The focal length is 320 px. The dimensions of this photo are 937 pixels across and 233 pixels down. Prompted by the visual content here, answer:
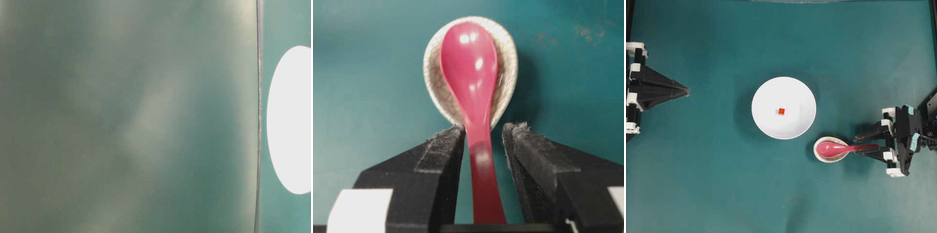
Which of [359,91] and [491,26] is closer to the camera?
[491,26]

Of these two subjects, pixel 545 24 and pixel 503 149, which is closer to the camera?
pixel 503 149

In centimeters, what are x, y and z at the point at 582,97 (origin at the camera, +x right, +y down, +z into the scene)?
(7.6, -1.5, 20.7)

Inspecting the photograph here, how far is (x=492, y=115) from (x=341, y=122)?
0.112 metres

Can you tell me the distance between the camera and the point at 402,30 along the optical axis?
0.258 m

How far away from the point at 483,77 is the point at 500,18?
7.5cm

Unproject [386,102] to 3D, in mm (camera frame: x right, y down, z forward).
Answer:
(-58, -14, 230)

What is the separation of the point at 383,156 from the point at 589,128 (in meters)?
0.134

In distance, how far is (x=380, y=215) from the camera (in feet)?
0.243

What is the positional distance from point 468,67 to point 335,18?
0.495ft

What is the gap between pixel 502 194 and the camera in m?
0.188

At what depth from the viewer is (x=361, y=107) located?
0.231m

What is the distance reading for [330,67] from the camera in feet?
0.830

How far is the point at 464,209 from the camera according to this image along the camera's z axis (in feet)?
0.615

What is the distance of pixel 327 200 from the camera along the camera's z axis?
20.3 cm

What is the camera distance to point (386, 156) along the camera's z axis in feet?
0.690

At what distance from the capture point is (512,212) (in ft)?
0.597

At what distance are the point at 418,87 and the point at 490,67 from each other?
61 millimetres

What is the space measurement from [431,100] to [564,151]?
130 millimetres

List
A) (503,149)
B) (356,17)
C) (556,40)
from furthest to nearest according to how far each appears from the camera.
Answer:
(356,17) → (556,40) → (503,149)

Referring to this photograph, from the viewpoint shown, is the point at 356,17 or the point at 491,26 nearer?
the point at 491,26

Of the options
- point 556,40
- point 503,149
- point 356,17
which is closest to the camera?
point 503,149

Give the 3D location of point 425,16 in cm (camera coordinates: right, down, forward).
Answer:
(-3.4, -8.7, 26.1)
